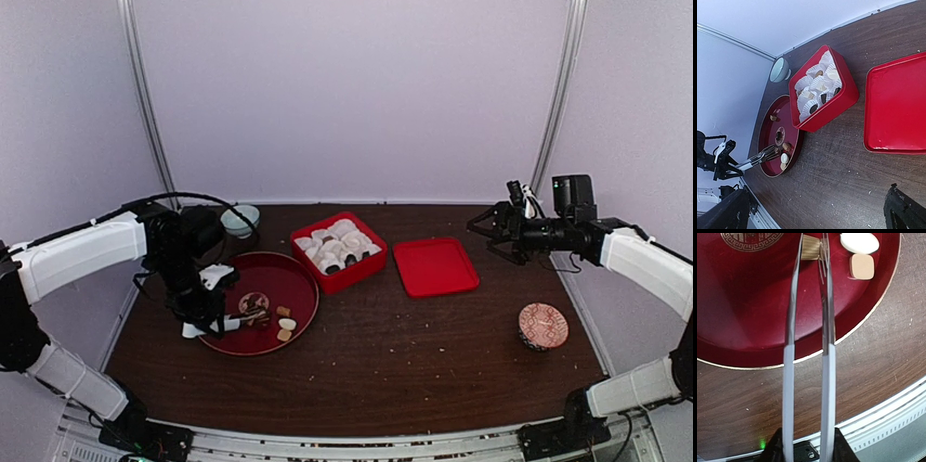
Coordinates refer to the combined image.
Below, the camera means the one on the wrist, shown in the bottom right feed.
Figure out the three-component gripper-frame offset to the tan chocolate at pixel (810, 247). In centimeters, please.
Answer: right: 0.2 cm, up: 12.2 cm, forward: 8.9 cm
